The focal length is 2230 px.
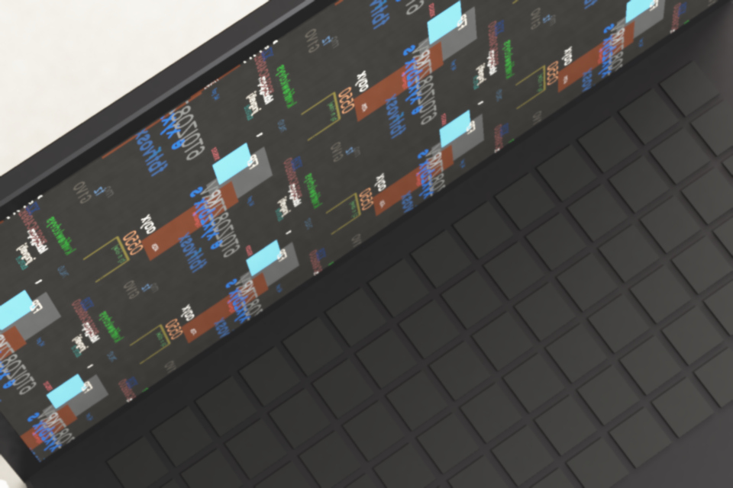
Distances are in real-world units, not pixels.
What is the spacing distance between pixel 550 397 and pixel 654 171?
3.71 inches

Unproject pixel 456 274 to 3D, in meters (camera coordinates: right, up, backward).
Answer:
(0.033, -0.011, -0.813)

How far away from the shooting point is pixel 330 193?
2.477 ft

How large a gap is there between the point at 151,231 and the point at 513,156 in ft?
0.599

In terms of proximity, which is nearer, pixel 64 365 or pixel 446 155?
pixel 64 365

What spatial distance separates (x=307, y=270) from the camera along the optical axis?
0.798 m

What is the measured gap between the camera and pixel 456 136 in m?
0.783

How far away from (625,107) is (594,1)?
78mm

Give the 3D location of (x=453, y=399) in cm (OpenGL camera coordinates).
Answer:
(3.1, -5.6, -80.0)

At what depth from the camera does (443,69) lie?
73.1 cm

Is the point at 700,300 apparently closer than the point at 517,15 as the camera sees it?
No

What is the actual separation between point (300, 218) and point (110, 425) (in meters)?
0.110

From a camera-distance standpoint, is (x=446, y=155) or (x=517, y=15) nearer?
(x=517, y=15)

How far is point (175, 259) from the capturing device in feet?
2.367

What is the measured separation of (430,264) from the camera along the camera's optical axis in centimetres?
81.4

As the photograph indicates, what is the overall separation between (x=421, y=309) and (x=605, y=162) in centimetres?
8.8

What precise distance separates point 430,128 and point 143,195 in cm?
13.1

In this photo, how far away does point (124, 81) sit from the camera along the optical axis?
851 millimetres

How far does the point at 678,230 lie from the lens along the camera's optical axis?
816 mm

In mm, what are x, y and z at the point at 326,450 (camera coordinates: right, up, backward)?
(-14, -74, -795)

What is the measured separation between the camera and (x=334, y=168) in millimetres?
741
